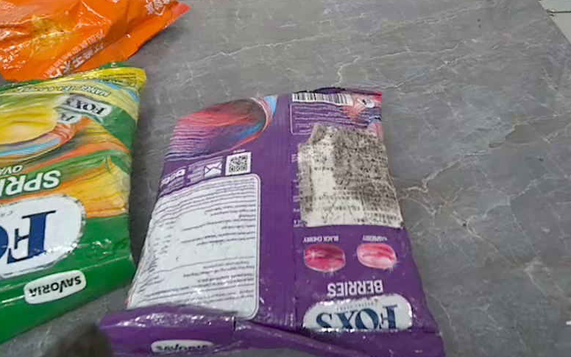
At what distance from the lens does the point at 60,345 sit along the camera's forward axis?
10.2 centimetres

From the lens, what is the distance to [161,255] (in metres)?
0.238

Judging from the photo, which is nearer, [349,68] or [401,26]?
[349,68]

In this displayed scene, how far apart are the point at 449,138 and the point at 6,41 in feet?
1.032

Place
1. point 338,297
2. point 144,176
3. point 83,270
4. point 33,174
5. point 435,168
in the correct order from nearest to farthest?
point 338,297 < point 83,270 < point 33,174 < point 435,168 < point 144,176

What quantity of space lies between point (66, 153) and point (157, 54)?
5.58 inches

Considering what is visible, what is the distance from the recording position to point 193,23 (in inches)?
16.85

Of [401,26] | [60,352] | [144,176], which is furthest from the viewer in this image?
[401,26]

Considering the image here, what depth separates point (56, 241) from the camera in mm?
248

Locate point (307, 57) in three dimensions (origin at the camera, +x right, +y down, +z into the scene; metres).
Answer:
(0.019, -0.090, 0.382)

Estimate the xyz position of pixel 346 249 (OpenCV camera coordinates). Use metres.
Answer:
(0.029, 0.027, 0.229)

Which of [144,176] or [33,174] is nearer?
[33,174]

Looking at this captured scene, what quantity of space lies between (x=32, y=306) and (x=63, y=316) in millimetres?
16

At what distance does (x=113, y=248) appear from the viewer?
0.248 meters

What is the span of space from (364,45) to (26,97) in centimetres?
23.5

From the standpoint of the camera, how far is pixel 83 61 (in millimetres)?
367

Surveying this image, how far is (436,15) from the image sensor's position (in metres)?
0.412

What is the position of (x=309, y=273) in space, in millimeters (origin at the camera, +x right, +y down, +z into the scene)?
(12, 35, 224)

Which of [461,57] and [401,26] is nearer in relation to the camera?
[461,57]

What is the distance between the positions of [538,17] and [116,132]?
34.6cm

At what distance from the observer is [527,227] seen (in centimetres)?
25.8

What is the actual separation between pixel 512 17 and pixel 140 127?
314 mm

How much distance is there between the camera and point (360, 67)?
36.8 cm
